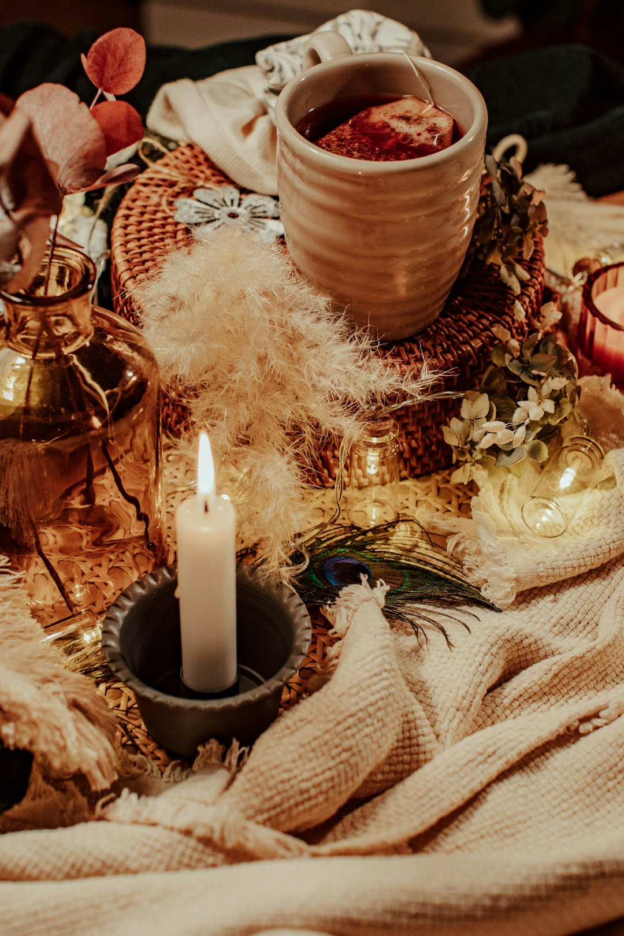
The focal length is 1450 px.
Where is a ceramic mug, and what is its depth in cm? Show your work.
Location: (379, 203)
Endpoints: (337, 34), (398, 338)
Size in pixels = √((398 - 337)² + (338 - 34)²) = 310 px
Physical size ≈ 13.0 cm
Depth = focal length · physical size / size in pixels = 1450 · 13.0 / 310 = 60.8 cm
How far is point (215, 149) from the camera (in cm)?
72.9
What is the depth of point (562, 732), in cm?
56.1
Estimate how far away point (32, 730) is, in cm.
51.3
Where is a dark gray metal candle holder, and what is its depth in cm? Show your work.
Location: (160, 658)
Endpoints: (110, 665), (306, 649)
Size in pixels = √((306 - 110)² + (665 - 649)²) = 197 px
Physical size ≈ 7.4 cm
Depth = focal length · physical size / size in pixels = 1450 · 7.4 / 197 = 54.5 cm
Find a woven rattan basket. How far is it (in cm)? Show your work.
Location: (433, 344)
Endpoints: (115, 217), (482, 371)
Size in pixels = √((482 - 115)² + (371 - 217)²) = 398 px
Physical size ≈ 18.4 cm
Depth = focal length · physical size / size in pixels = 1450 · 18.4 / 398 = 67.0 cm
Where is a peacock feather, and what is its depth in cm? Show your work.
Location: (392, 565)
Endpoints: (299, 550), (497, 608)
Size in pixels = √((497 - 299)² + (608 - 550)²) = 206 px
Physical size ≈ 8.8 cm
Depth = focal length · physical size / size in pixels = 1450 · 8.8 / 206 = 61.9 cm
